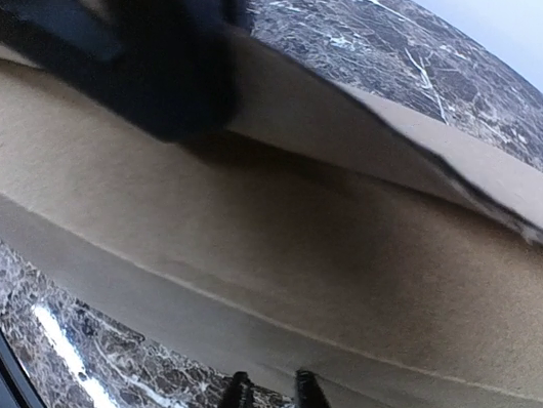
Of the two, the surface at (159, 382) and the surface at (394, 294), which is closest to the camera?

the surface at (394, 294)

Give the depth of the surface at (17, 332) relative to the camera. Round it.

20 centimetres

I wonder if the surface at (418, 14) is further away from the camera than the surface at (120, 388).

yes

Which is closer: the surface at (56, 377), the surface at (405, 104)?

the surface at (56, 377)

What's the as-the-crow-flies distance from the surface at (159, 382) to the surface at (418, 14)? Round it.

60 centimetres

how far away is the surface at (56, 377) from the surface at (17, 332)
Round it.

5 centimetres

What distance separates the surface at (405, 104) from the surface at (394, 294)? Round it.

35 centimetres

